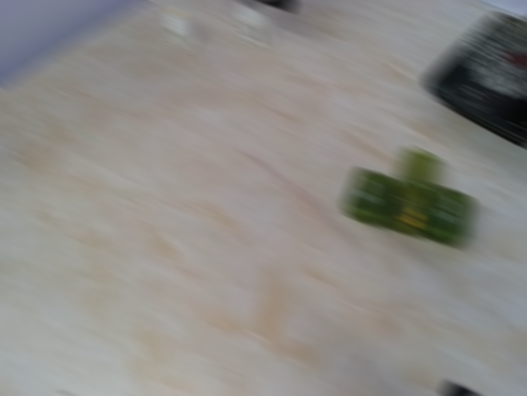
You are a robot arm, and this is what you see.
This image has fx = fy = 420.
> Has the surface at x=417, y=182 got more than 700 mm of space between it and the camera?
Nope.
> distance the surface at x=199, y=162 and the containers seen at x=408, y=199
Around 192 mm, point to point.
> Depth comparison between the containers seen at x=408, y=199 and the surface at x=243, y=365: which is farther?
Probably the containers seen at x=408, y=199.
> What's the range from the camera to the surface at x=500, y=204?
I'd say 312 mm.
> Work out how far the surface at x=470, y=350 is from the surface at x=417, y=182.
Just about 131 mm.
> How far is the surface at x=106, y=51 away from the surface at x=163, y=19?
Close to 99 mm.
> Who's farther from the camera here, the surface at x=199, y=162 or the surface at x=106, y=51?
The surface at x=106, y=51 is further away.
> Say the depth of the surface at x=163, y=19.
Approximately 599 mm.
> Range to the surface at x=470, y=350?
Close to 249 mm.
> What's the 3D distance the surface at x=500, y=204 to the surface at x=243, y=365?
Somewhere around 235 mm.
